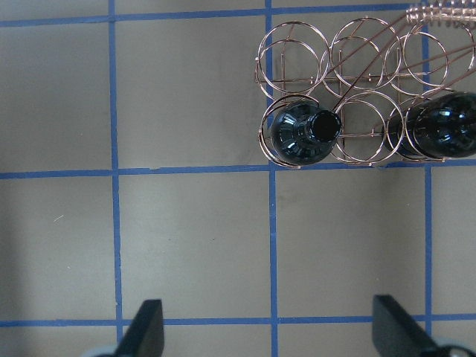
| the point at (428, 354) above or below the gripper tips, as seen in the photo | below |
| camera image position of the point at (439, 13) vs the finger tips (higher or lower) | higher |
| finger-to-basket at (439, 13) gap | 0.200 metres |
